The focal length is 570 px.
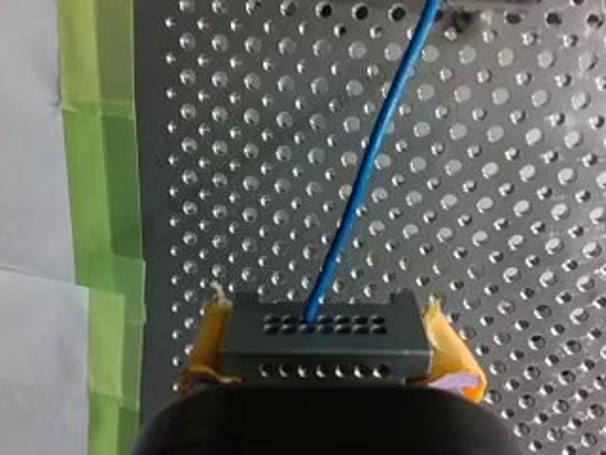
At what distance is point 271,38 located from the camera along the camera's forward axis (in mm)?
328

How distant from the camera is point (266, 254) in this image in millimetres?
361

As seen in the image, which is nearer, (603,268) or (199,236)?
(603,268)

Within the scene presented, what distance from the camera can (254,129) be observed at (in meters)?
0.342

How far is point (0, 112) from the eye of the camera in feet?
1.246

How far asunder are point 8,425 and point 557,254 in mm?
426

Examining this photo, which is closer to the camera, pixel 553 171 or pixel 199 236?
pixel 553 171

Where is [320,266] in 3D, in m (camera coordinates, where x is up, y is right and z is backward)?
(-0.024, 0.011, -0.355)

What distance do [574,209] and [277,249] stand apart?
6.86 inches

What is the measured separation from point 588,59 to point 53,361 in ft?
1.311

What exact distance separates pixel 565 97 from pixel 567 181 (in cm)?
4.5

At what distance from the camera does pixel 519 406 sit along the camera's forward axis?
34.9cm

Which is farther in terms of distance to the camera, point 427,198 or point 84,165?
point 84,165

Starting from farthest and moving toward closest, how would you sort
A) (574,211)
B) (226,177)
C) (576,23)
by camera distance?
(226,177), (574,211), (576,23)

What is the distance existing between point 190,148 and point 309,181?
0.078m

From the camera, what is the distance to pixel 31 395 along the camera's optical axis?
43.9 cm

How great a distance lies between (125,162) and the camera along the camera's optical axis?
1.202 ft

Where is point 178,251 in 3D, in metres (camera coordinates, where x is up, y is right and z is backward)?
(-0.016, -0.081, -0.377)

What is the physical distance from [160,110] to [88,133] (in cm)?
5.2

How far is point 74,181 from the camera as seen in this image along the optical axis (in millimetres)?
378

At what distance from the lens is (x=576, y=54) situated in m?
0.295

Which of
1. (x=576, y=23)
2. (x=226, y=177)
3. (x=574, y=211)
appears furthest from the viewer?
(x=226, y=177)

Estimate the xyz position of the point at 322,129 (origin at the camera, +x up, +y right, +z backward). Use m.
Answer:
(0.057, 0.012, -0.333)
